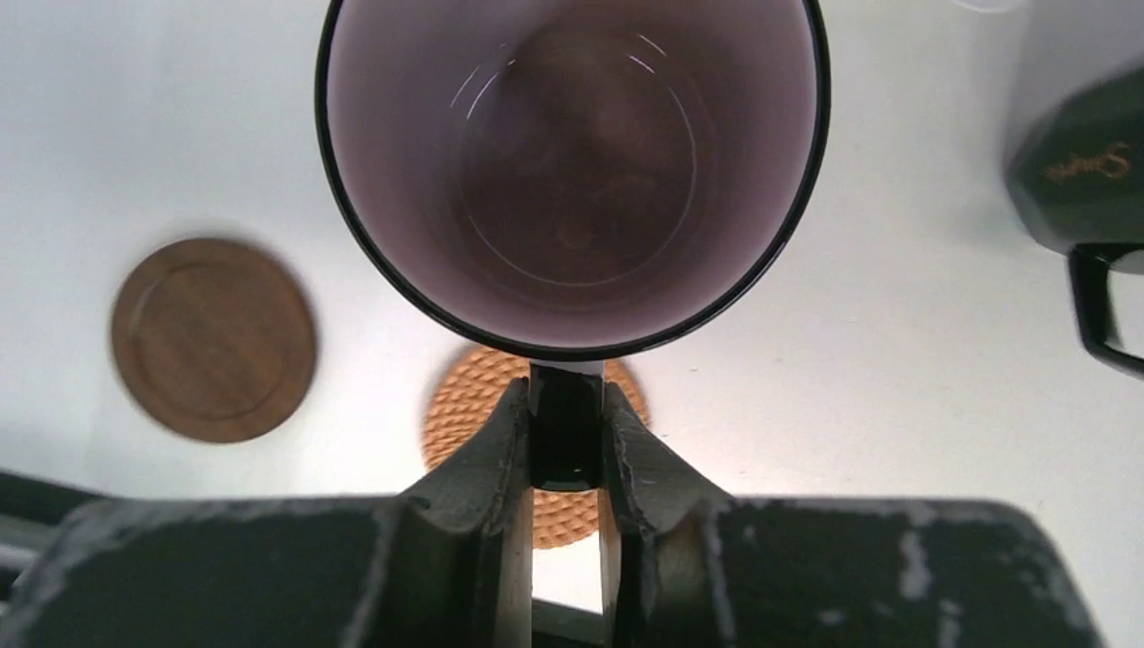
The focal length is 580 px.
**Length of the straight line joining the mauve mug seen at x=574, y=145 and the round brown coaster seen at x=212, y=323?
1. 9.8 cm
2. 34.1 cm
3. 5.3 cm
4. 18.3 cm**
4. 18.3 cm

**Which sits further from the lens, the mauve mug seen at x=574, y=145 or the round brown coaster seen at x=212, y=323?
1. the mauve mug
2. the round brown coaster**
2. the round brown coaster

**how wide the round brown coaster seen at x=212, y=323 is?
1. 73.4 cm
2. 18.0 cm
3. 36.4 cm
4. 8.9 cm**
4. 8.9 cm

